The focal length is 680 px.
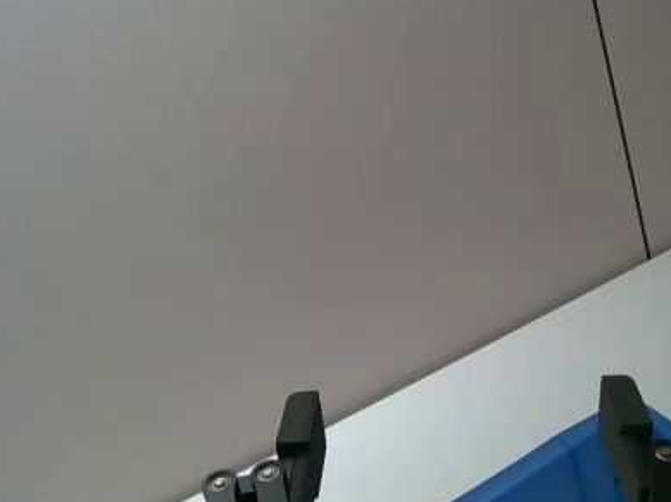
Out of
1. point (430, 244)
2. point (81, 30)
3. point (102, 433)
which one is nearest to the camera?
point (81, 30)

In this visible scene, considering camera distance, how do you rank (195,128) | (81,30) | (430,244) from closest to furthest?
(81,30) → (195,128) → (430,244)

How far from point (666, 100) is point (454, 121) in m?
0.231

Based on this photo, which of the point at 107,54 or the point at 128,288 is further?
the point at 128,288

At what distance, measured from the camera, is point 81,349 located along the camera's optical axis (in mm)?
534

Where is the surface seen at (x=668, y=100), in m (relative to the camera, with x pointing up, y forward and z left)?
(0.146, 0.621, -0.326)

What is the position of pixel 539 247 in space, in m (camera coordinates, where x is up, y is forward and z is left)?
(0.003, 0.625, -0.191)

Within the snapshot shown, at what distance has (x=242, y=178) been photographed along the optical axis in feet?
1.750

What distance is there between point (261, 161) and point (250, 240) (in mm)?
63

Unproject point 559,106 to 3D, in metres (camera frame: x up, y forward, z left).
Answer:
(0.132, 0.592, -0.204)

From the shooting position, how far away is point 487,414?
1.777ft

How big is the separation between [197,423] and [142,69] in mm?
279

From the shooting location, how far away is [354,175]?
557 mm

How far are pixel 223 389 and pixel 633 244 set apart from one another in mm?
412

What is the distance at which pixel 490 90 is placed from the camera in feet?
1.871

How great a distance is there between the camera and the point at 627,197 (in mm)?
638

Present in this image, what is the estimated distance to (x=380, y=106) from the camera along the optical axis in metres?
0.548

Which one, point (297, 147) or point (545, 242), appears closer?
point (297, 147)

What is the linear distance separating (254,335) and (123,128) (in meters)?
0.191

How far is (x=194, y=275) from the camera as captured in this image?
0.543 meters

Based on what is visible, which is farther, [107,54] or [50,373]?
[50,373]

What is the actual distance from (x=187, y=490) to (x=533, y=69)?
0.456 metres

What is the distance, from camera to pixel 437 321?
61.4cm
